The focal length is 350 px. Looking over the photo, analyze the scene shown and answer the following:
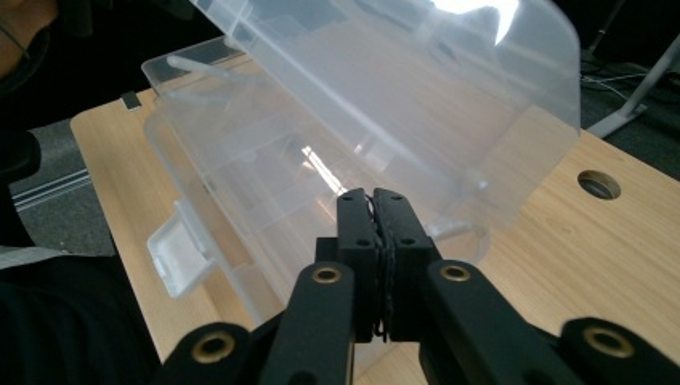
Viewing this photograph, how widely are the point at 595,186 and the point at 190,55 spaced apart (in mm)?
492

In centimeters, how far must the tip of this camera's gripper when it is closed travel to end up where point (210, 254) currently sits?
19.1

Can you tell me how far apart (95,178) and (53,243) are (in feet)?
3.00

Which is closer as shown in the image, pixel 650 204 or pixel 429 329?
pixel 429 329

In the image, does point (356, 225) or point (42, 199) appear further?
point (42, 199)

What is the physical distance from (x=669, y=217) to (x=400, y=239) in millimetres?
493

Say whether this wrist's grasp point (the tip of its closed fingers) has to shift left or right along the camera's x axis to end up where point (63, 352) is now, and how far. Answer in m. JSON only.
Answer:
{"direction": "left", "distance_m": 0.246}

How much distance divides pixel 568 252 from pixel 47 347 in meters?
0.51

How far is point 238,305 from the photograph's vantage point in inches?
13.27

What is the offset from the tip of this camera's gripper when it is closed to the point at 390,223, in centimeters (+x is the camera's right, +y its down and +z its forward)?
(0.4, 0.1, -2.4)

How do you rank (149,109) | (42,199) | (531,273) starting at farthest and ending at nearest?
(42,199) > (149,109) > (531,273)

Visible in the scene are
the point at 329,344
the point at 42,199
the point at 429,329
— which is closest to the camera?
the point at 329,344

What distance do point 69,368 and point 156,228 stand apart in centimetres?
15.0

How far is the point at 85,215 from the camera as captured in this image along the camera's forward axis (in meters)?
1.18

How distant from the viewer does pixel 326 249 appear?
0.09 metres

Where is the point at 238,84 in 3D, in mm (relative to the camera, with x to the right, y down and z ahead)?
(-100, -107, 345)

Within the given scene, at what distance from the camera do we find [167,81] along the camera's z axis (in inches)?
12.98

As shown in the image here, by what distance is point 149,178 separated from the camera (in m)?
0.44

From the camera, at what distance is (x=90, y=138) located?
0.49 m

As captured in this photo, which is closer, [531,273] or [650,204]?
[531,273]

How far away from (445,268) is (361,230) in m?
0.02

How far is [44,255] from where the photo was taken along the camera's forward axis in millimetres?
396

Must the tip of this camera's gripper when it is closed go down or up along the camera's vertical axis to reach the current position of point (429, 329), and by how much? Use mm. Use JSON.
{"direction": "down", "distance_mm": 24}

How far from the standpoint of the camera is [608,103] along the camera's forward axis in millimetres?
1587

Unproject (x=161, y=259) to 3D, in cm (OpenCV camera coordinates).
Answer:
(-15.2, 5.7, 29.6)

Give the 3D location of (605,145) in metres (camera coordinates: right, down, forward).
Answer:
(0.372, -0.066, 0.483)

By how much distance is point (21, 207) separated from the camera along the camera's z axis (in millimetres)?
1191
